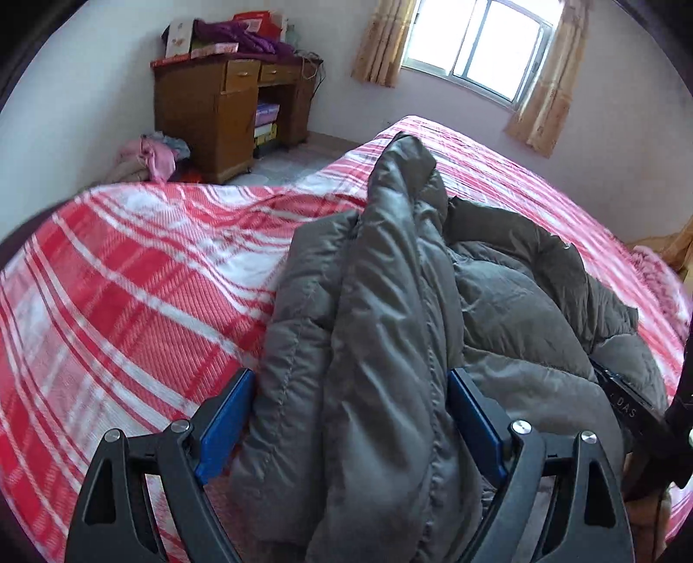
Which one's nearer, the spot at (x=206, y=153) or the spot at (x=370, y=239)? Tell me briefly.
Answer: It looks like the spot at (x=370, y=239) is nearer.
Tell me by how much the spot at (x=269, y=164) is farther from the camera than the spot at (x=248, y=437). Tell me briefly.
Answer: 1.490 m behind.
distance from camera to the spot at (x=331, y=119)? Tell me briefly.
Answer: About 1.842 m.
